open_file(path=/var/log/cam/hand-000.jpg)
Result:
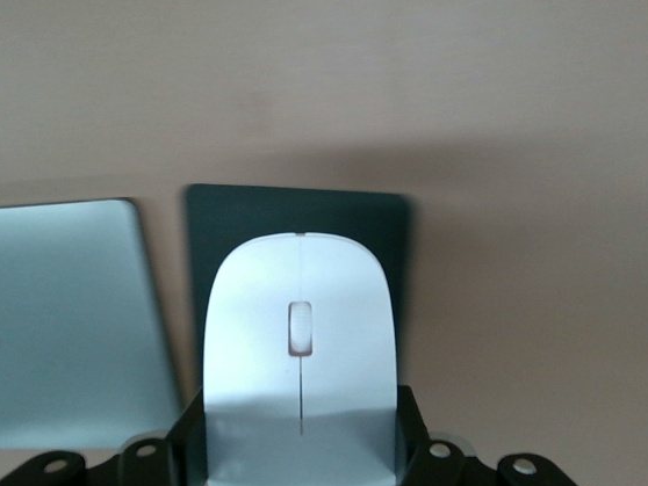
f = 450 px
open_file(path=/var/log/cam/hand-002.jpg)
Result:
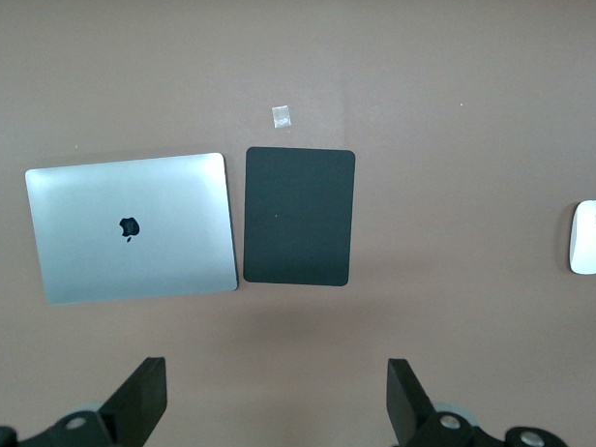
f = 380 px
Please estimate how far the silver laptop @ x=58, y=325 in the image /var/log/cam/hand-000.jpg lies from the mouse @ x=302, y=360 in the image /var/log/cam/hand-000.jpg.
Looks like 29.4 centimeters.
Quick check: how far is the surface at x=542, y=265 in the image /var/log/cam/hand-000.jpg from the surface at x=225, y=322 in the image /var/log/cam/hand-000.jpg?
~23.7 centimeters
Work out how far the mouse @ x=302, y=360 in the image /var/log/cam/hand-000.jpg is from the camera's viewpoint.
The mouse @ x=302, y=360 in the image /var/log/cam/hand-000.jpg sits about 13.7 centimeters away.
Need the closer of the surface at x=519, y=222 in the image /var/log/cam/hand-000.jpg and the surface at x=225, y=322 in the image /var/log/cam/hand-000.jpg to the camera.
Going with the surface at x=225, y=322 in the image /var/log/cam/hand-000.jpg.
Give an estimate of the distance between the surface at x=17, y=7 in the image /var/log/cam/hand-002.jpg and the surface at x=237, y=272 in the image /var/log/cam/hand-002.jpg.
50.0 centimeters or so.
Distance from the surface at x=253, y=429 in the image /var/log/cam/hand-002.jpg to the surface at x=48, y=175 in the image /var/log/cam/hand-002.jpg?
It's about 51.5 centimeters.
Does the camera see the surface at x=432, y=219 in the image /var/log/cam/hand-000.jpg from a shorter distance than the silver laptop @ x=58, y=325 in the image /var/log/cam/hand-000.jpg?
Yes.
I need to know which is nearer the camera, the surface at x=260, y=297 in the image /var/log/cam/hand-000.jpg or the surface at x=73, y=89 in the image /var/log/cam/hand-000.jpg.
I'd say the surface at x=260, y=297 in the image /var/log/cam/hand-000.jpg.
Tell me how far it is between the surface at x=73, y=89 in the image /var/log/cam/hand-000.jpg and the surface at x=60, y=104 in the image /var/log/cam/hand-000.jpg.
Just about 1.5 centimeters.
